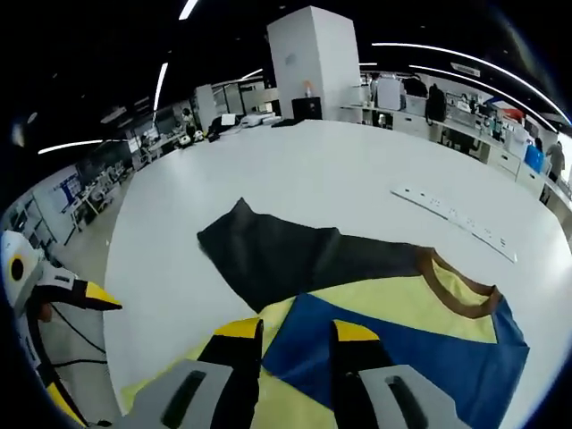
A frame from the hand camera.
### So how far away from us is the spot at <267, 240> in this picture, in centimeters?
25.7

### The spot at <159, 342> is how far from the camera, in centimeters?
15.7

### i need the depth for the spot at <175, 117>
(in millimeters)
4079

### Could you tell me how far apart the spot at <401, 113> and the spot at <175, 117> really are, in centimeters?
577.2

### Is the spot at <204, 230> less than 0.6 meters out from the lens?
Yes.

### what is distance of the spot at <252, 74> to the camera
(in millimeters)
4238

